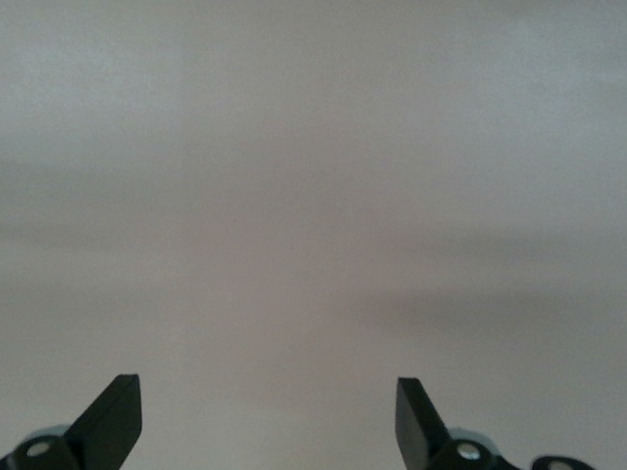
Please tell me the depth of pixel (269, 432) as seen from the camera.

Around 55.1 cm.

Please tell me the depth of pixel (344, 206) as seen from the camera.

Around 49.3 cm.

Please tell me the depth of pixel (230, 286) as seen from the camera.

Around 51.0 cm.

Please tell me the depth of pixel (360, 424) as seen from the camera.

Around 55.0 cm.

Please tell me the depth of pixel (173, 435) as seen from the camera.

Around 55.1 cm.

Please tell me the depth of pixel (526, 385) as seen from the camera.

Around 54.1 cm.

